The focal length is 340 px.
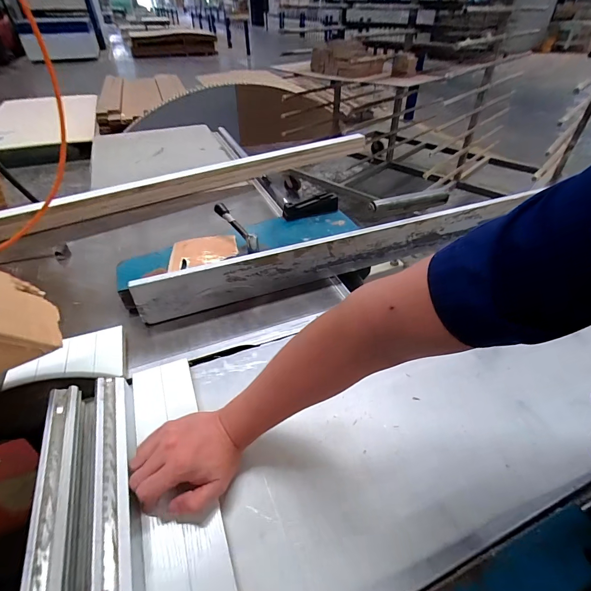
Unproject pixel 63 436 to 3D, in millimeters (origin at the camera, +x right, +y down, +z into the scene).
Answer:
(-271, 164, 391)

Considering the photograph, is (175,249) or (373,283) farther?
(175,249)

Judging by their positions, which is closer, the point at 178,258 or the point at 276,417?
the point at 276,417

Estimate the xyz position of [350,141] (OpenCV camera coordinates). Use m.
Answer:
(0.203, -0.574, 1.254)

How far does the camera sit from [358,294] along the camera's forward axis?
11.62 inches

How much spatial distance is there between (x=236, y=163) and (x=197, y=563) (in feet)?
3.377

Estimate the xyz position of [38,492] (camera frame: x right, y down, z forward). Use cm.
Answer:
(-26.0, 19.9, 34.0)

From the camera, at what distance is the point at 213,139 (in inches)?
58.12

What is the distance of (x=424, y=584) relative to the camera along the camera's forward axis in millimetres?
346

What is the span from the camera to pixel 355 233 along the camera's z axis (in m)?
0.683

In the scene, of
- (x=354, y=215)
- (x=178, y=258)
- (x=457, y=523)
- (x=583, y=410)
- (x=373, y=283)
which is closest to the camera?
(x=373, y=283)

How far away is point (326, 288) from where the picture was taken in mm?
697

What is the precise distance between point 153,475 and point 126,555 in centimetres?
6.7

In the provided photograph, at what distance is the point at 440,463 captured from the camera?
0.435 m

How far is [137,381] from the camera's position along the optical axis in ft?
1.705

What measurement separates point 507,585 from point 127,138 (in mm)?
1707

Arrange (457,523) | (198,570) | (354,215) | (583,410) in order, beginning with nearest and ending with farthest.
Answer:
1. (198,570)
2. (457,523)
3. (583,410)
4. (354,215)

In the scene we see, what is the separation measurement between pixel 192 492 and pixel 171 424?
3.09 inches

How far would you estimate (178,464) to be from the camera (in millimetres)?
361

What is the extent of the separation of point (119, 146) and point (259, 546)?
4.946 ft

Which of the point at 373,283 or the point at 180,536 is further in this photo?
the point at 180,536

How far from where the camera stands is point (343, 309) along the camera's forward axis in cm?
30.4

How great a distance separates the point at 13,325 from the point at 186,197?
746mm
